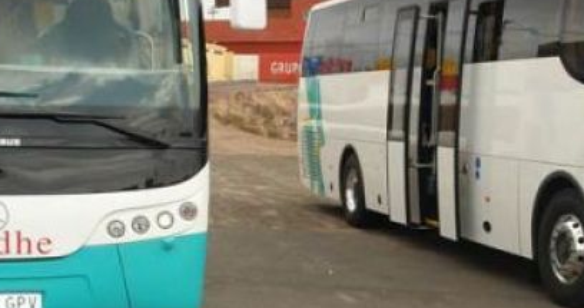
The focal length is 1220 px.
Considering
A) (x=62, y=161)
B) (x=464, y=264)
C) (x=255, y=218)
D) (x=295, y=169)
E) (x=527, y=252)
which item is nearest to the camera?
(x=62, y=161)

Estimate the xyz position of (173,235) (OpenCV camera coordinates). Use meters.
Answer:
(-0.66, 0.46, 6.89)

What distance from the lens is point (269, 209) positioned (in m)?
18.0

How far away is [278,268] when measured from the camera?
12.0m

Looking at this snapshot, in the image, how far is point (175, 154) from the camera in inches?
270

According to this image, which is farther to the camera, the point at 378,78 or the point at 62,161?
the point at 378,78

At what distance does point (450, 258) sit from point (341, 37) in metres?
4.39

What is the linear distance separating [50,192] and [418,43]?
733 centimetres

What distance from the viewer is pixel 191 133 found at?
6913mm

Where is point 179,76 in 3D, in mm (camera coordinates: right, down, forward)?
(-632, -436, 6971)

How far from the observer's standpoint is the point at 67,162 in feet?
21.8

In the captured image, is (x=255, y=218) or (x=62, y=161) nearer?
(x=62, y=161)

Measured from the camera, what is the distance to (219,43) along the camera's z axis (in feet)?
256

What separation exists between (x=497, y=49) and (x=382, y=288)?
2489 millimetres

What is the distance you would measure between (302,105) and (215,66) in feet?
167

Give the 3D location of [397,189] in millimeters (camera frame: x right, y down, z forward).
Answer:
(1217, 414, 14037)

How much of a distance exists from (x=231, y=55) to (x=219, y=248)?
196 ft

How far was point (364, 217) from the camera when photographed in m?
15.8

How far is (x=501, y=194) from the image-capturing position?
1124 cm

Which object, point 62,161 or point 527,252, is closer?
point 62,161

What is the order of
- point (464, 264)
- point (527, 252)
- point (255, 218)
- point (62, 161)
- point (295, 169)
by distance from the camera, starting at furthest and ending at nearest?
1. point (295, 169)
2. point (255, 218)
3. point (464, 264)
4. point (527, 252)
5. point (62, 161)

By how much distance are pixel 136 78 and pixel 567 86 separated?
14.1ft

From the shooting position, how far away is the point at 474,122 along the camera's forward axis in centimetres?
1187
